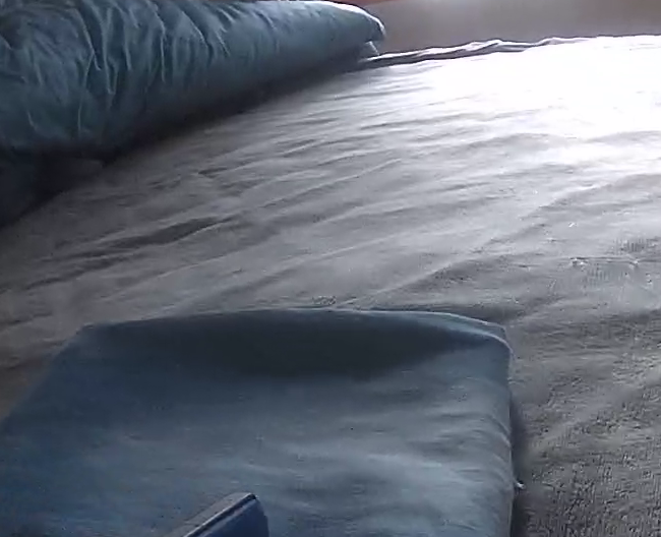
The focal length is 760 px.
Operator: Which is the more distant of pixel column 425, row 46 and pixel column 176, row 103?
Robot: pixel column 425, row 46
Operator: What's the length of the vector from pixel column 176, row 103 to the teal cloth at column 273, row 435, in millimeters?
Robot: 995
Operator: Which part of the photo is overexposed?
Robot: The upper right.
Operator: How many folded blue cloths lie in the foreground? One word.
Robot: One
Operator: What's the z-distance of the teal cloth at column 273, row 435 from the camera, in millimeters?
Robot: 288
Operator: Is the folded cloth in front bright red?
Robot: No, it's greyish blue.
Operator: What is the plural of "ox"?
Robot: Oxen.
